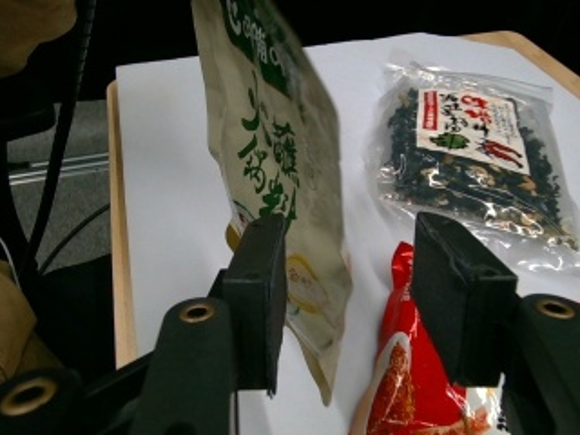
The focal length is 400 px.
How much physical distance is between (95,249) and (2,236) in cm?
71.2

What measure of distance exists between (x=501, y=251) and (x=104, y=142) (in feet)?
4.555

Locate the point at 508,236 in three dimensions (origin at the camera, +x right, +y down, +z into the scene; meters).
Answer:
(0.170, 0.015, 0.294)

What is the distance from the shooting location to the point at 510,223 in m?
0.296

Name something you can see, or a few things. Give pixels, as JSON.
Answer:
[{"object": "green packet", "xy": [283, 153]}]

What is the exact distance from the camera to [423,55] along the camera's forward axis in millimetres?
492

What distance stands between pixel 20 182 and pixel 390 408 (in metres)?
1.389

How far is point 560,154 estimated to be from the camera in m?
0.373

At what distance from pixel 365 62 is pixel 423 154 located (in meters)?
0.203

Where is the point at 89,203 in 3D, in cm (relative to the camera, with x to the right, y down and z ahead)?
(-59.5, -4.1, 121.4)

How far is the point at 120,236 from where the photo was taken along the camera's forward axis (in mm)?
316

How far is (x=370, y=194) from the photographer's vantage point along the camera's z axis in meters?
0.336

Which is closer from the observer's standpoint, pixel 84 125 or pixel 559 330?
pixel 559 330

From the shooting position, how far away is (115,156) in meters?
0.372

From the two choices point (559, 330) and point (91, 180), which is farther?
point (91, 180)

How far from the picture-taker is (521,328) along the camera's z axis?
0.066 metres

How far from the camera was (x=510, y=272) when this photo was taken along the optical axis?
6.9cm
